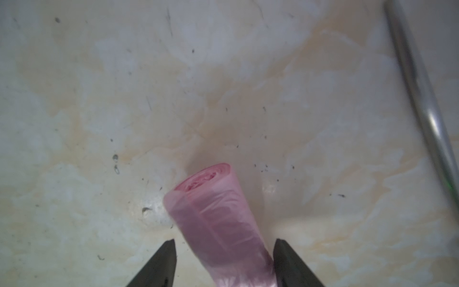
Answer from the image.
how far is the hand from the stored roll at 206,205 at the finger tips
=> About 3.6cm
